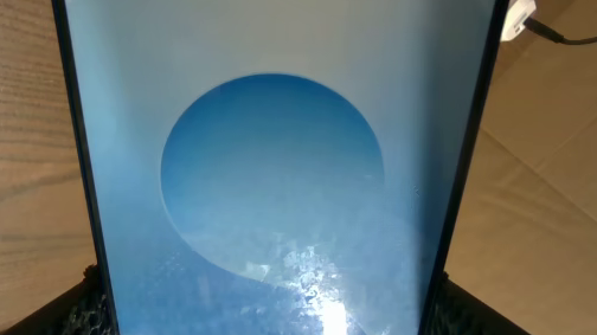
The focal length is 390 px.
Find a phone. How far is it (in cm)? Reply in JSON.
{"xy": [280, 66], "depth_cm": 7.0}
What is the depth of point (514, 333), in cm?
6.5
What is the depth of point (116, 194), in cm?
8.0
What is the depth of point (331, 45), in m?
0.069
